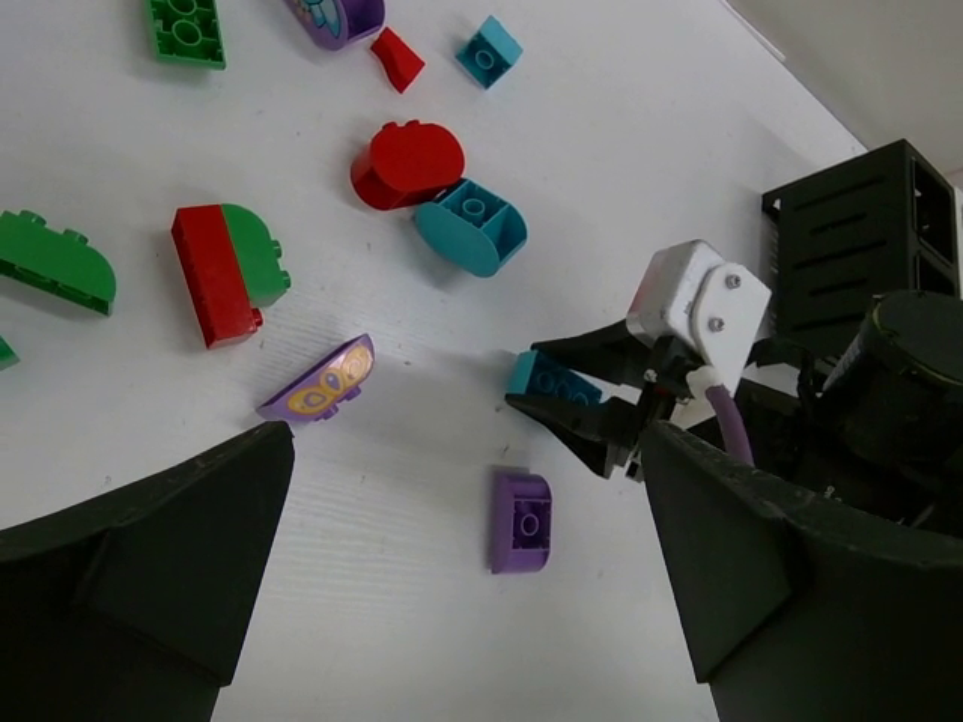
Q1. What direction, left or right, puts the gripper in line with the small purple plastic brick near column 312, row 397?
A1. Left

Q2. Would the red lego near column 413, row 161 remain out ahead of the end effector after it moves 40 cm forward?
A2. No

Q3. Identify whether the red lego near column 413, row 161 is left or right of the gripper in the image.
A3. Left

